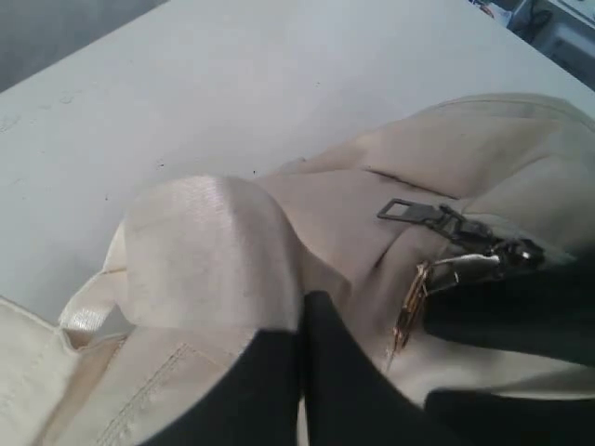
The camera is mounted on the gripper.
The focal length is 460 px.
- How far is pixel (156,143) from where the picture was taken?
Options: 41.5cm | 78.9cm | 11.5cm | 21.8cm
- 41.5cm
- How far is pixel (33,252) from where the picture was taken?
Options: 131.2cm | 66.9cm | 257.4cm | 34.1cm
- 34.1cm
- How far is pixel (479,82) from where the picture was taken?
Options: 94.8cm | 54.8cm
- 54.8cm
